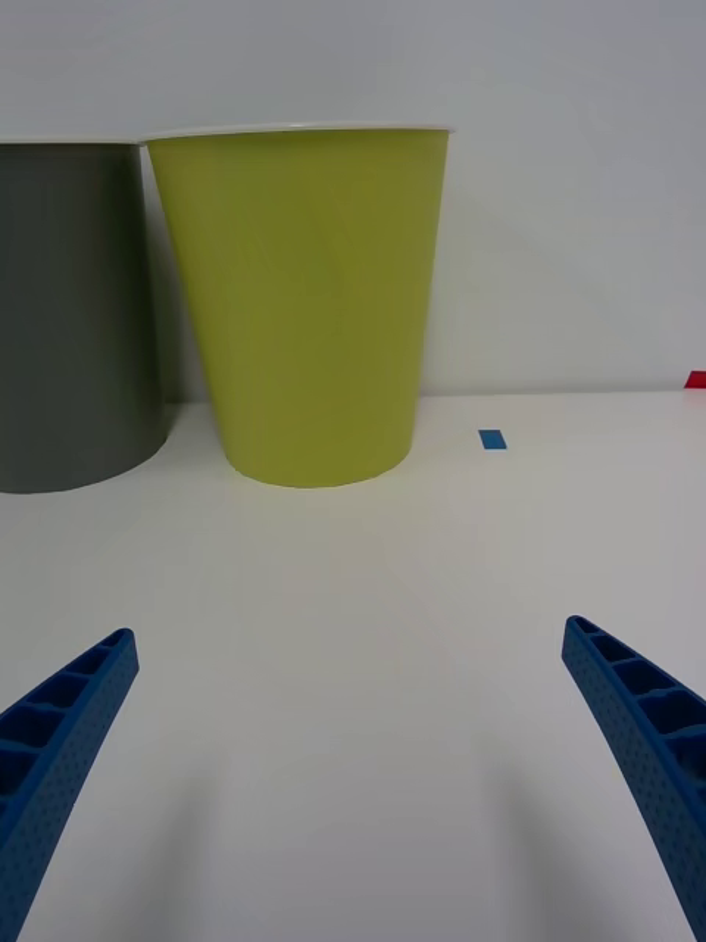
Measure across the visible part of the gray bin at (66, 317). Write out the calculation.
Actual size: about 23.0 cm
Edge pixels: (91, 143), (91, 483)
Size in the image = 483 - 143 = 340 px
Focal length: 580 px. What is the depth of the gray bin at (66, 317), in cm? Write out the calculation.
Depth = focal length * actual size / size in the image = 580 * 23.0 / 340 = 39.2 cm
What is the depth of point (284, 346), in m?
0.369
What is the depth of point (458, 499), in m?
0.408
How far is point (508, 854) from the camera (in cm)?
20.0
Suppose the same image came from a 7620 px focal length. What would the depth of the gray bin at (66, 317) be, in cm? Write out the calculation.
Depth = focal length * actual size / size in the image = 7620 * 23.0 / 340 = 515.5 cm
